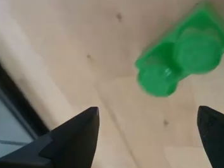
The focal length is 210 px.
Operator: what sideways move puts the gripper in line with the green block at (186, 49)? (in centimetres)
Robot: For the fingers to line up with the green block at (186, 49), the hand should shift 1.8 centimetres to the right.
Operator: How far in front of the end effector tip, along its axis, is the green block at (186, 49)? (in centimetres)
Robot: Projected onto the approach axis, the distance from the fingertips to the green block at (186, 49) comes to 1.1 centimetres.
